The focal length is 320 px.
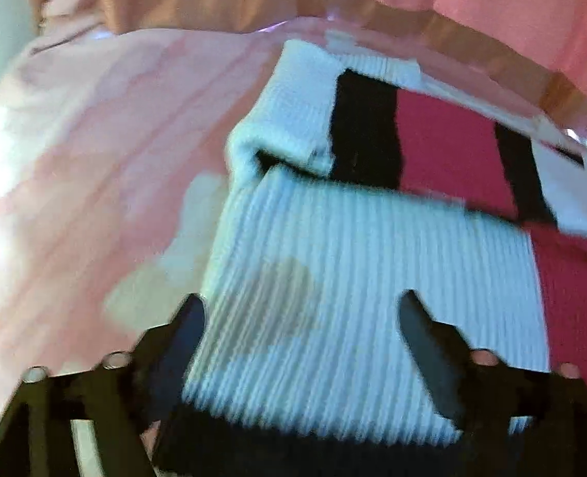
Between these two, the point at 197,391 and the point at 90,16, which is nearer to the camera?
the point at 197,391

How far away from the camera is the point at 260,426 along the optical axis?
128 millimetres

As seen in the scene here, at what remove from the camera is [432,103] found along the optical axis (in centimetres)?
25.7

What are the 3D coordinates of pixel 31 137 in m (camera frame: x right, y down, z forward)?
(-0.237, -0.084, 0.203)

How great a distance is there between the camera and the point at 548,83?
29.7 centimetres

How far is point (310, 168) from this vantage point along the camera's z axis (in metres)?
0.204

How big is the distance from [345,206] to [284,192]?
4.0cm

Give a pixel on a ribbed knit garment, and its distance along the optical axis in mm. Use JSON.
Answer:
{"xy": [352, 256], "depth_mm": 184}

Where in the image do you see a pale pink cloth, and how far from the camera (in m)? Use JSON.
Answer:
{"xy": [59, 195], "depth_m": 0.180}

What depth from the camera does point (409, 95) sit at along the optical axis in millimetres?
259

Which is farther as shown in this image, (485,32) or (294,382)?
(485,32)

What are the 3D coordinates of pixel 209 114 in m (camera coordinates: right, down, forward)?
(-0.068, -0.099, 0.236)

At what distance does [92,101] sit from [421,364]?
12.26 inches

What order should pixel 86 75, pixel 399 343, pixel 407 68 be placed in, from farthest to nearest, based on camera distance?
pixel 407 68, pixel 86 75, pixel 399 343

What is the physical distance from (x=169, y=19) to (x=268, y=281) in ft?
1.095

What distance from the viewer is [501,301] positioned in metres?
0.177

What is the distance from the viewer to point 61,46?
27.2cm

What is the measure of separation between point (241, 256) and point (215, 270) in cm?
1.7

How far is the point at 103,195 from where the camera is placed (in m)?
0.185
